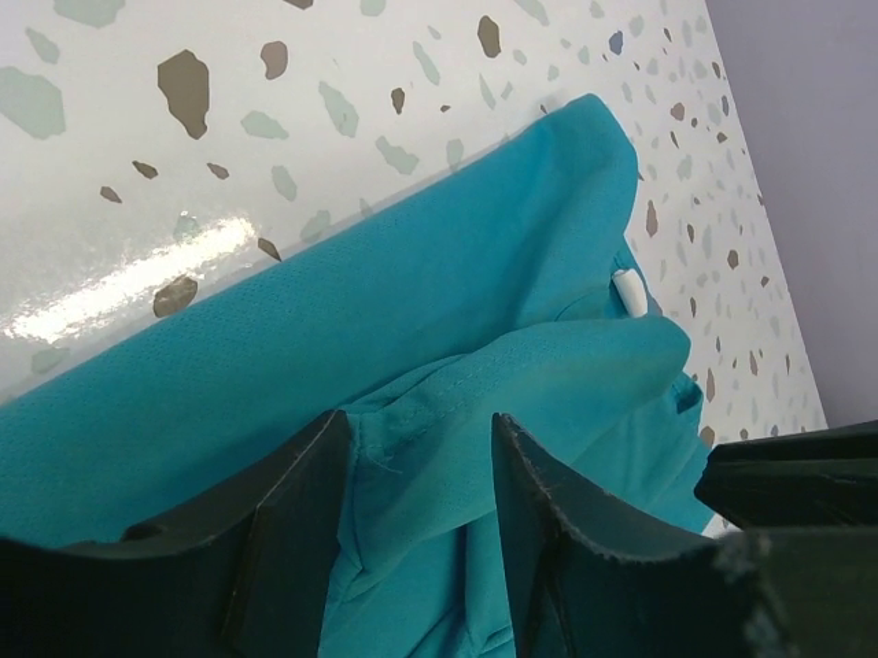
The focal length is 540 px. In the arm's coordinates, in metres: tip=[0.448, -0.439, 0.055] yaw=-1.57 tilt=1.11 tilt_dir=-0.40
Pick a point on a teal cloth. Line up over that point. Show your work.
Teal cloth: at (461, 307)
Where the gripper would land: (383, 420)
Error right in the picture ~ 0.046 m
Error up in the picture ~ 0.042 m
Picture right, in the arm's axes = (cos(yaw), sin(yaw)) = (cos(-1.57), sin(-1.57)) = (0.001, -1.000)
Picture up, in the arm's axes = (-sin(yaw), cos(yaw)) = (1.000, 0.001)
Move = error right * picture right + error up * picture up = 0.046 * (0.001, -1.000) + 0.042 * (1.000, 0.001) = (0.042, -0.046) m
New position = tip + move = (0.448, -0.439) + (0.042, -0.046) = (0.490, -0.485) m
Length of the move = sqrt(0.042**2 + (-0.046)**2) = 0.062 m
Lined up before the move (within 0.02 m)? 0.062 >= 0.02, so no
